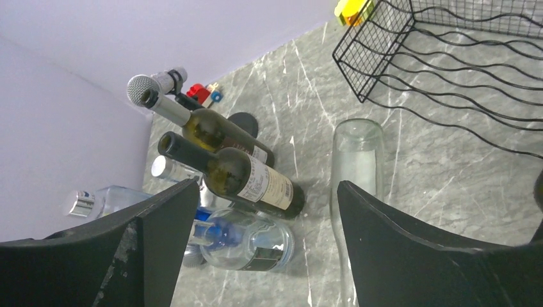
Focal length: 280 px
### What is the projected distance from the fingertips to the bottle at (240, 179) along the approach direction?
13.4cm

### What left-right shift would put the TCP in line with the silver cap at (78, 204)?
Left: 24.2cm

### need to line the fingers up with the bottle at (240, 179), which way, left or right?
Left

### How far ahead along the tool axis is the silver cap at (78, 204) from the TCP?
8.8cm

